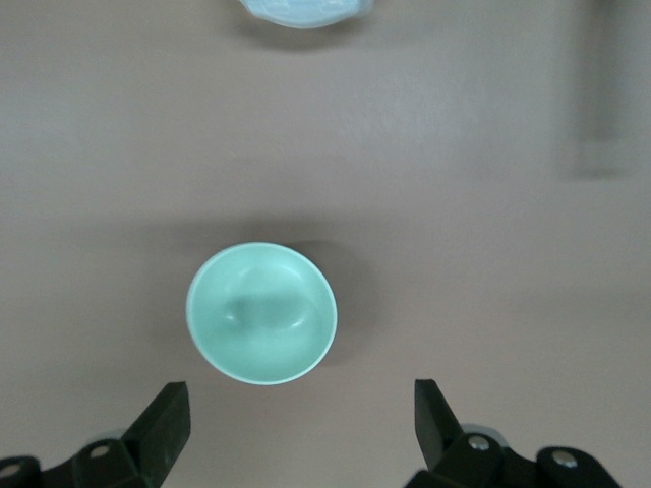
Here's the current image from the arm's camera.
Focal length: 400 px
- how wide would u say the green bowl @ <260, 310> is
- The green bowl @ <260, 310>: about 13.4 cm.
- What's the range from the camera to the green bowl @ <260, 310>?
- That's 40.1 cm.
